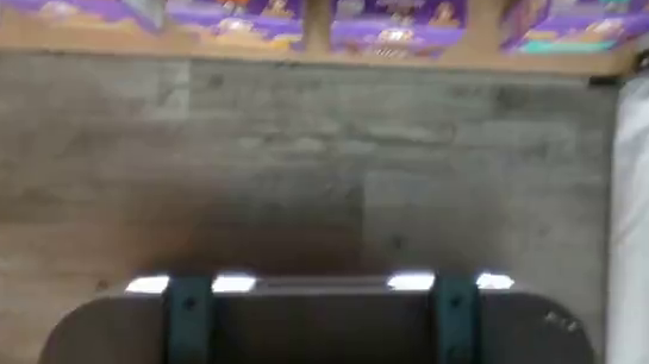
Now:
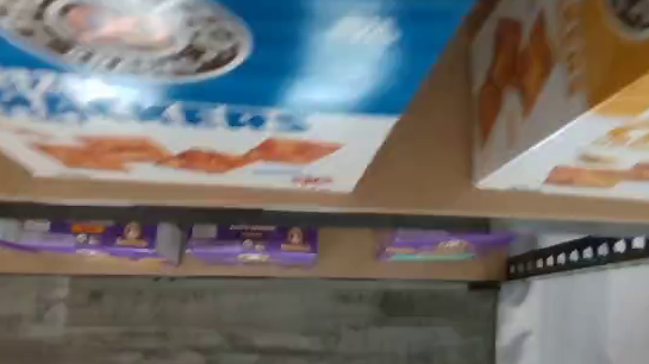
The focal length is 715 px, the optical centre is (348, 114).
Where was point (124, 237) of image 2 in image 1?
[270, 7]
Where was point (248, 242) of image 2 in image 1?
[395, 16]
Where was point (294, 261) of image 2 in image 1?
[437, 40]
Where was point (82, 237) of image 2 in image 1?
[229, 5]
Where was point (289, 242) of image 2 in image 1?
[438, 17]
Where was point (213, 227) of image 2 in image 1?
[360, 1]
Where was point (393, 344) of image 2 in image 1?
[509, 137]
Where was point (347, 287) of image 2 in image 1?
[463, 81]
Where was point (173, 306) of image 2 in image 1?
[291, 94]
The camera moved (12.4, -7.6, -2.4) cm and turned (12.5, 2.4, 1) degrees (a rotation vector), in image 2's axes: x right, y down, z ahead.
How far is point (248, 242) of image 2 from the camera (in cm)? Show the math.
In image 1: (395, 16)
Lens distortion: small
Without the rotation = (395, 16) rotated by (-12.5, -2.4, -1) degrees = (364, 172)
Shift in x = 364 - 248 = 116 px
Pixels from centre = 364 - 348 = 16 px
Depth = (focal length * move right - pixels from centre * move ahead) / shift = (715 * 12.4 - 16 * (-2.4)) / 116 = (8866 - (-38.4)) / 116 = 8904.4 / 116 = 76.8 cm
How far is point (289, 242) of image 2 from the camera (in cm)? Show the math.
In image 1: (438, 17)
Lens distortion: small
Without the rotation = (438, 17) rotated by (-12.5, -2.4, -1) degrees = (407, 173)
Shift in x = 407 - 289 = 118 px
Pixels from centre = 407 - 348 = 59 px
Depth = (focal length * move right - pixels from centre * move ahead) / shift = (715 * 12.4 - 59 * (-2.4)) / 118 = (8866 - (-141.6)) / 118 = 9007.6 / 118 = 76.3 cm
